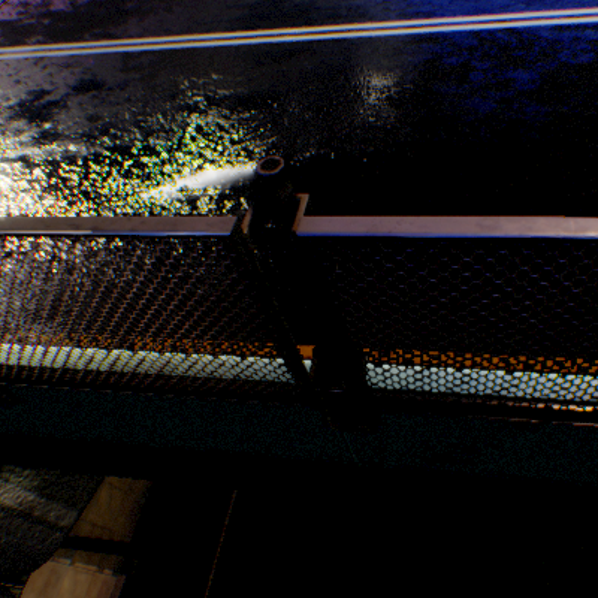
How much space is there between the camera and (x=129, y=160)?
22.2ft

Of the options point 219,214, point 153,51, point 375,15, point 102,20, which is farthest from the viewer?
point 102,20

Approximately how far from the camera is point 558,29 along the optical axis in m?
6.56

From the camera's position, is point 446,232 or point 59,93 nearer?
point 446,232

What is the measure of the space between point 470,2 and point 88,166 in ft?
20.4

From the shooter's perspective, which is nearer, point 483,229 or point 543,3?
point 483,229

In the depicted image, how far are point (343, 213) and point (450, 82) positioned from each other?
8.83 ft

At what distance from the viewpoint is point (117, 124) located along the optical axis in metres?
7.40

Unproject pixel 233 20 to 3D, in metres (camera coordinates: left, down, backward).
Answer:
(1.00, -4.75, -8.80)

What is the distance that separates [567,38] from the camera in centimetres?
638

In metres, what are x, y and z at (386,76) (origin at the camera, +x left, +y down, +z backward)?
(-1.28, -3.06, -6.72)

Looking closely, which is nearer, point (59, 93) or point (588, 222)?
point (588, 222)

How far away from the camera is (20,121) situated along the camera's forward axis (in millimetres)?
8034

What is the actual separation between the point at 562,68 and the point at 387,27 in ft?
9.27

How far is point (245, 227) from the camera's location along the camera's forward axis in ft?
5.06

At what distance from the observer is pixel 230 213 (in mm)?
5659

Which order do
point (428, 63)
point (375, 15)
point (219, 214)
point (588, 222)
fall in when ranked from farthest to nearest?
point (375, 15) → point (428, 63) → point (219, 214) → point (588, 222)

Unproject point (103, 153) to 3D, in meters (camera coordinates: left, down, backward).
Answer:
(2.50, -1.92, -7.01)

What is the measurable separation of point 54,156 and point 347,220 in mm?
6961

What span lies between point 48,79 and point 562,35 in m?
7.99

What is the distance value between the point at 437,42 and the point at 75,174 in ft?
17.5

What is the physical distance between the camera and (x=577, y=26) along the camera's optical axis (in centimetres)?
650

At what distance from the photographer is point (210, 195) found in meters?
5.95
